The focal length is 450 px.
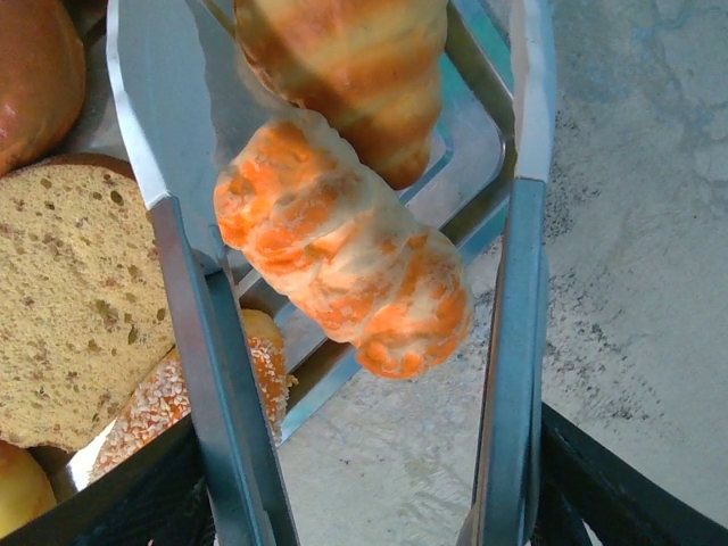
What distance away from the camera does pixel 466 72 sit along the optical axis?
0.666 feet

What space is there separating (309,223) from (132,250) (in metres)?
0.068

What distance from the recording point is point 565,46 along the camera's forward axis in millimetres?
215

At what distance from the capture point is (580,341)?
260mm

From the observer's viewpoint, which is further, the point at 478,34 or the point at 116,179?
the point at 478,34

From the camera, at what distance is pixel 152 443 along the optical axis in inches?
2.87

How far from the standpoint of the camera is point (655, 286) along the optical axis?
0.265 m

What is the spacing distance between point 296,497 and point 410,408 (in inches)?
2.99

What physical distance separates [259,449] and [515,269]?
6.0cm

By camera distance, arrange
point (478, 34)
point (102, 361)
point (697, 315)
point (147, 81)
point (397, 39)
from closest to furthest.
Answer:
point (147, 81) → point (397, 39) → point (102, 361) → point (478, 34) → point (697, 315)

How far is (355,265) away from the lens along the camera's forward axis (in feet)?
0.516

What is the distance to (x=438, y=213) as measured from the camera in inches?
8.51

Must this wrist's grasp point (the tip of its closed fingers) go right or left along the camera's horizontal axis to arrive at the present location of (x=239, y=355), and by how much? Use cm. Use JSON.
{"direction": "left", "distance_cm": 2.7}

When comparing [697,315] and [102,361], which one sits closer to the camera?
[102,361]

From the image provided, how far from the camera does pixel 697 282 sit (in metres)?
0.274

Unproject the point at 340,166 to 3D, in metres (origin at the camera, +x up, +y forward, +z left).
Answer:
(0.036, 0.155, 0.008)

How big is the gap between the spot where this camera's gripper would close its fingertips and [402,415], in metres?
0.152

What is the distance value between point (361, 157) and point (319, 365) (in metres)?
0.101

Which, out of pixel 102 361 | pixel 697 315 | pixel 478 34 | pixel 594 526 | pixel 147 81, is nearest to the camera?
pixel 594 526

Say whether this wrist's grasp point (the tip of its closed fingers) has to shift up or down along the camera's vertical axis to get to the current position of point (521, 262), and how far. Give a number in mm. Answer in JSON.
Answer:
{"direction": "up", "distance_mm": 34}

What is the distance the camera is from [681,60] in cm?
23.4

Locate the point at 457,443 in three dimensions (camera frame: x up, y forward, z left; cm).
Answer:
(-9.8, 25.3, -5.3)

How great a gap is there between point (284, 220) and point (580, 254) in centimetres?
17.4

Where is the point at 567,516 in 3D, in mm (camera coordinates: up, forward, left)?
(-43, 78, -36)

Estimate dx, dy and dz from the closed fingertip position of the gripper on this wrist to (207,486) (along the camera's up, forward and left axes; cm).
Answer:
(-0.7, -1.4, 3.0)

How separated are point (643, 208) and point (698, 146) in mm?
48

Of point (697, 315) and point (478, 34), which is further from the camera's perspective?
point (697, 315)
